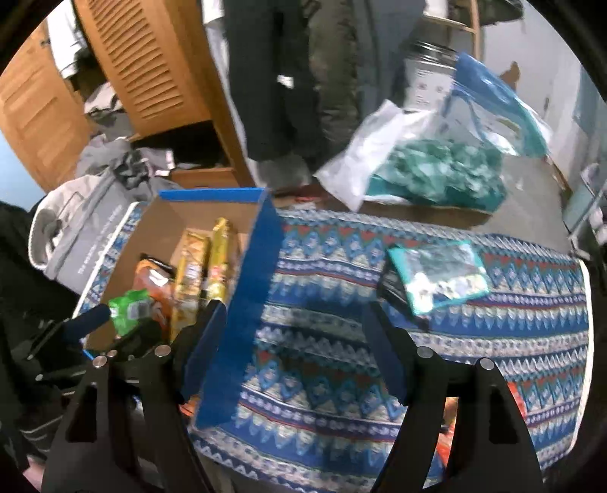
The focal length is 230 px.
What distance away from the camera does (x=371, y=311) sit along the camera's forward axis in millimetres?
99

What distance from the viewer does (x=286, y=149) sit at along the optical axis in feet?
1.817

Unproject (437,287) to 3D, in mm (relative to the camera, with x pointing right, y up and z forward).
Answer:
(178, -52, 248)

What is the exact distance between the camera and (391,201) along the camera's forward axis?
44.2 cm

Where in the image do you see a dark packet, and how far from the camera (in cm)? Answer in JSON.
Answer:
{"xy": [395, 292], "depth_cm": 27.7}

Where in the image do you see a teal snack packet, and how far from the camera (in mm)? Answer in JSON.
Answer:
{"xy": [440, 277], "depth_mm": 254}

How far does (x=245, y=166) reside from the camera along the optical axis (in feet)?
2.674

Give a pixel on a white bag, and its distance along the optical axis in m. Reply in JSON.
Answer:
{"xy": [380, 158], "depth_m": 0.424}

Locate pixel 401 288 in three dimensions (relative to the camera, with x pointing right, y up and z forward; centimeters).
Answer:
(13.9, -5.5, 27.5)

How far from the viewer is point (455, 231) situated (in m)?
0.319

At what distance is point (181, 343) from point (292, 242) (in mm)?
308

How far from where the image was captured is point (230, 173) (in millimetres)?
800

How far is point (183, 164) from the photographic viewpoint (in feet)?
2.985

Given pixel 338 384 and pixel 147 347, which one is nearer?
pixel 147 347

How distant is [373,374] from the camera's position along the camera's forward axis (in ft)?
0.817

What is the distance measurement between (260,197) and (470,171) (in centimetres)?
38.6

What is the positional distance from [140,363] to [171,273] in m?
0.323

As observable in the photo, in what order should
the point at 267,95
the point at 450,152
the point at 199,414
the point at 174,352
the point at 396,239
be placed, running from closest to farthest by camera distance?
the point at 174,352 → the point at 199,414 → the point at 396,239 → the point at 450,152 → the point at 267,95

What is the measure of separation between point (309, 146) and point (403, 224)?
316 millimetres

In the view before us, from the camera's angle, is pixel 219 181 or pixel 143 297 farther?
pixel 219 181
